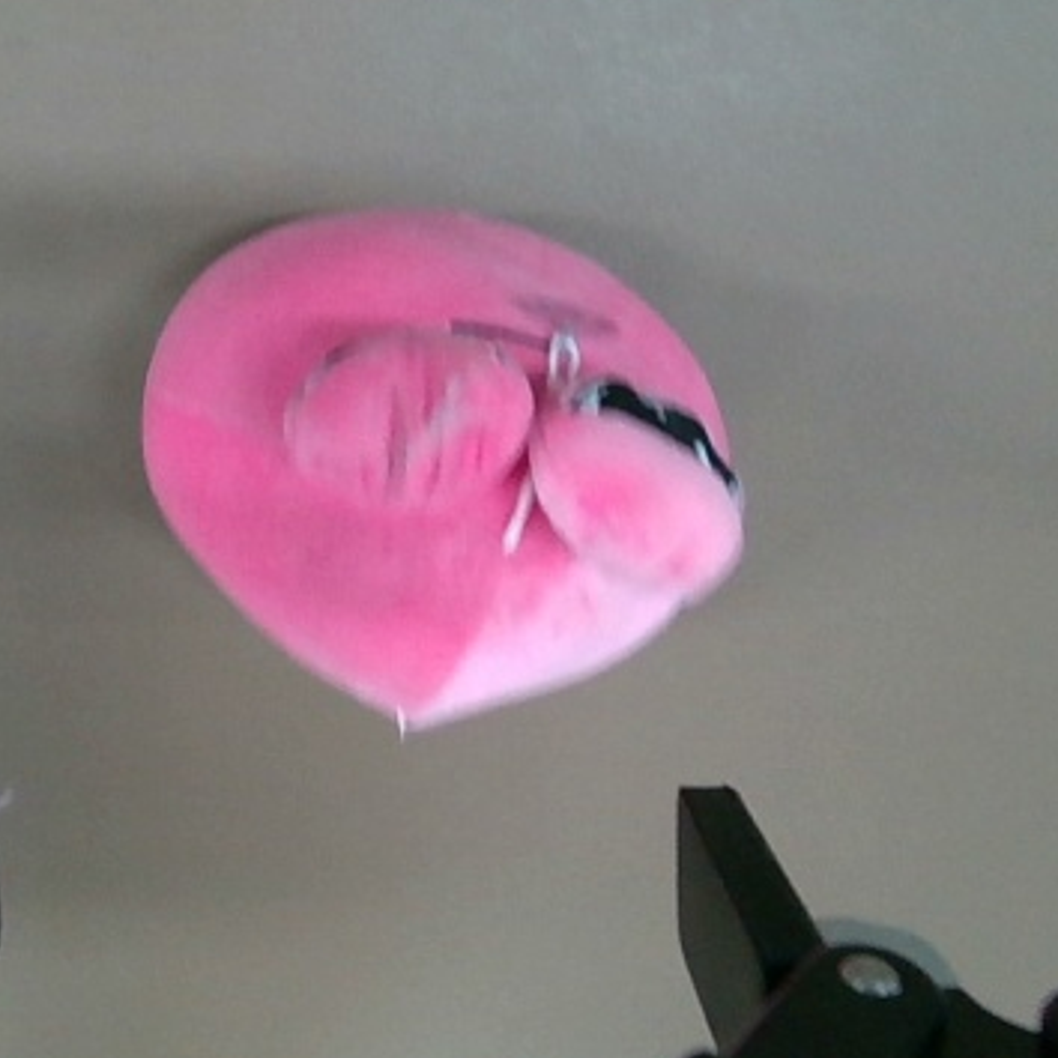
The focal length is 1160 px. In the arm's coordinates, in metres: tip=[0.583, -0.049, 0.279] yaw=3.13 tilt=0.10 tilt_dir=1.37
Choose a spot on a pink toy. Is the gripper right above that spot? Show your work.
Pink toy: pixel (437, 446)
Going straight down, the gripper lands at: (375, 516)
Offset right in the image ≈ 0.016 m
Offset up in the image ≈ 0.024 m
Image right, in the arm's axes = (cos(yaw), sin(yaw)) = (cos(3.13), sin(3.13)) = (-1.000, 0.012)
Image up, in the arm's axes = (-sin(yaw), cos(yaw)) = (-0.012, -1.000)
Move = offset right × image right + offset up × image up = 0.016 × (-1.000, 0.012) + 0.024 × (-0.012, -1.000) = (-0.016, -0.024) m
Goal = tip + move = (0.583, -0.049) + (-0.016, -0.024) = (0.567, -0.073) m
Distance to move = √((-0.016)² + (-0.024)²) = 0.029 m
Lined up (within 0.02 m)? 0.029 ≥ 0.02, so no
